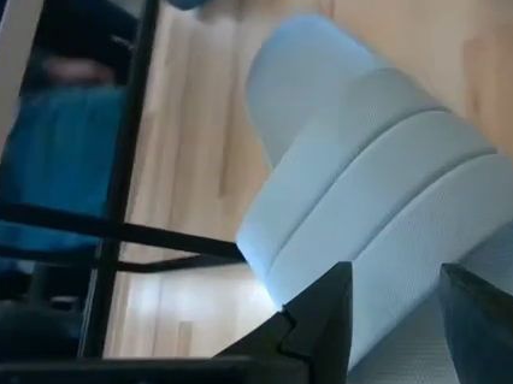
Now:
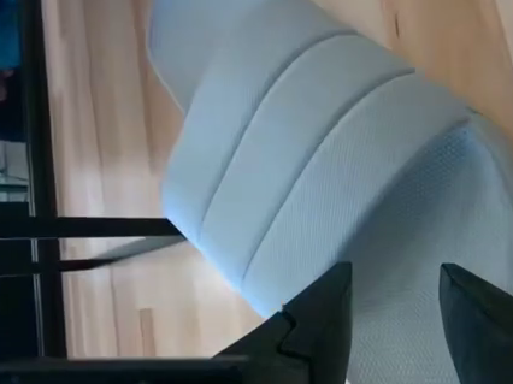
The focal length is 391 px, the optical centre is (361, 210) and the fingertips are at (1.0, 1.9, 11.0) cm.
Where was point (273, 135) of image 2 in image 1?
[357, 196]
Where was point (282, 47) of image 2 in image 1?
[375, 116]
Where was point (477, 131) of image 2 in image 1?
out of view
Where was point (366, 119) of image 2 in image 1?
[449, 191]
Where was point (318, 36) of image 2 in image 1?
[412, 110]
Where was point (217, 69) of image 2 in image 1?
[311, 130]
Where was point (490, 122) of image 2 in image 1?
out of view
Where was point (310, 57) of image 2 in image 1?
[402, 128]
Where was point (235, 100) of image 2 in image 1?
[325, 159]
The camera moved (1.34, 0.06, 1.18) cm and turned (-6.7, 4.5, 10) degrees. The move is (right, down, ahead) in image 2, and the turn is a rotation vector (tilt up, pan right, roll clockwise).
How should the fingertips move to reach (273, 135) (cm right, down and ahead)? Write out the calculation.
Match in image 1: (357, 196)
Lens distortion: small
With the camera's turn undone = (357, 196) rotated by (6.7, -4.5, -10) degrees = (320, 154)
Shift in x = 320 - 273 = 47 px
Pixels from centre = 320 - 361 = -41 px
Depth = (focal length * move right - pixels from centre * move ahead) / shift = (391 * 1.34 - (-41) * 1.18) / 47 = (523.94 - (-48.38)) / 47 = 572.32 / 47 = 12.2 cm
Right of the camera = (x - centre x) * depth / focal length = (273 - 361) * 12.2 / 391 = -2.7 cm
Down from the camera = (y - centre y) * depth / focal length = (135 - 210) * 12.2 / 391 = -2.3 cm
From the fingertips = (right, down, depth) - fingertips = (-2.7, -2.3, 12.2) - (1.0, 1.9, 11.0) = (-3.7, -4.2, 1.2) cm
Between the fingers? no
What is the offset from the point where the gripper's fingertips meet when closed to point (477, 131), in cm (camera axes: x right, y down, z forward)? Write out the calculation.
Match in image 1: out of view, so can't triangulate
Depth by eye ~ 10.7 cm
Right of the camera = (x - centre x) * depth / focal length = (477 - 361) * 10.7 / 391 = 3.2 cm
Down from the camera = (y - centre y) * depth / focal length = (131 - 210) * 10.7 / 391 = -2.2 cm
From the fingertips = (right, down, depth) - fingertips = (3.2, -2.2, 10.7) - (1.0, 1.9, 11.0) = (2.2, -4.1, -0.3) cm
Between the fingers? no
